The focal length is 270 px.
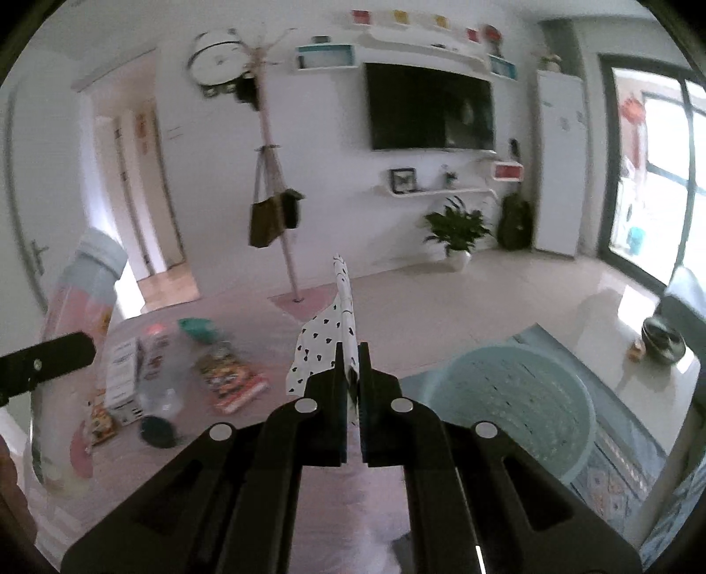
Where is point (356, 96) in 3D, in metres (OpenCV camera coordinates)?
(0.019, -1.183, 1.389)

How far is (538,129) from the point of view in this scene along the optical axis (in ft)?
5.50

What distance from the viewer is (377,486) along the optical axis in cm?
16.8

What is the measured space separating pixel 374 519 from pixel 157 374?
24.6 centimetres

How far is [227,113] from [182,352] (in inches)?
60.95

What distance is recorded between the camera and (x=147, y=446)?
18.3 centimetres

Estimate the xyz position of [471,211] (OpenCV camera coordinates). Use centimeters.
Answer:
(94.8, -61.4, 198.6)

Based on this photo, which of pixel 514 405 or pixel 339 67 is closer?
pixel 514 405

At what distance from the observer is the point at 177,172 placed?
4.331 ft

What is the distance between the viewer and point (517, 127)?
1.76 meters

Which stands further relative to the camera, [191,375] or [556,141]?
[556,141]

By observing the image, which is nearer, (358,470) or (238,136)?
(358,470)

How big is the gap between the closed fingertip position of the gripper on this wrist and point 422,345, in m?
1.24

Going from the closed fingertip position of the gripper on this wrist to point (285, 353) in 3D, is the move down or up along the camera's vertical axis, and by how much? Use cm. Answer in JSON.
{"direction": "down", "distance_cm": 3.9}

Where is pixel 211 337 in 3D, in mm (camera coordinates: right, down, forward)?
(-181, 64, 309)

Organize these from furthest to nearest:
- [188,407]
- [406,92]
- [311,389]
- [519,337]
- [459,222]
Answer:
1. [459,222]
2. [406,92]
3. [519,337]
4. [188,407]
5. [311,389]

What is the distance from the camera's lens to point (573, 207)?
1.71 m

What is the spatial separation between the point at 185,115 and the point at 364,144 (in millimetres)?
1160

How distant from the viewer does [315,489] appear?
16.4 centimetres

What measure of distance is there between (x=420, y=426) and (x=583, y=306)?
2.00m

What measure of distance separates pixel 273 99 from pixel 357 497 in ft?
5.75

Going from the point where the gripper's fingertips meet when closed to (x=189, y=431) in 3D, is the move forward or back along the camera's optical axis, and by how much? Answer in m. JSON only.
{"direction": "forward", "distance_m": 0.079}

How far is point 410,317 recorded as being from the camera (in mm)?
1499

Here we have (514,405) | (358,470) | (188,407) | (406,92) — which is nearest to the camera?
(358,470)

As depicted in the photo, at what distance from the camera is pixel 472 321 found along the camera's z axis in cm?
140.3

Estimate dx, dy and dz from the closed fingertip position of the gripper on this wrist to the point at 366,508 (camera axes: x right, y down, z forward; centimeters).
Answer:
(0.9, 12.4, 2.0)

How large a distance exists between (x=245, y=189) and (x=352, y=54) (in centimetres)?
109.9
